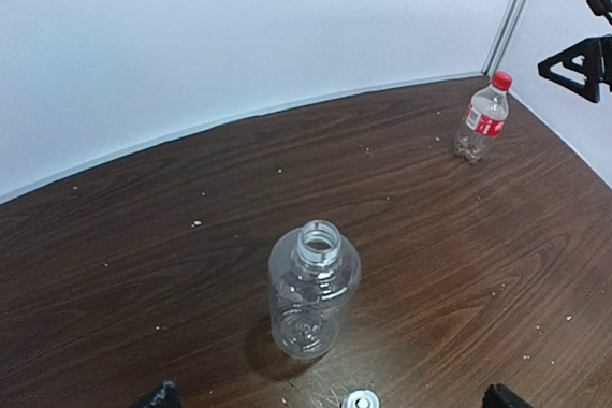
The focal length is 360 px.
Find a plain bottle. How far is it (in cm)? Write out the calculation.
Location: (314, 303)
Edges: (268, 290), (354, 290)
Apparent size = 354 - 268 = 86 px
Real size ~ 6.2 cm
Depth = focal length * real size / apparent size = 360 * 6.2 / 86 = 26.0 cm
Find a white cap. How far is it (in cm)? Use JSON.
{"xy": [360, 406], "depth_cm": 30.2}
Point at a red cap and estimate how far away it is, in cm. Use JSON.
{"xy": [500, 81], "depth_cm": 44.9}
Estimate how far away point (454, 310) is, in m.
0.397
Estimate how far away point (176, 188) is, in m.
0.460
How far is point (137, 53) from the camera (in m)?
0.413
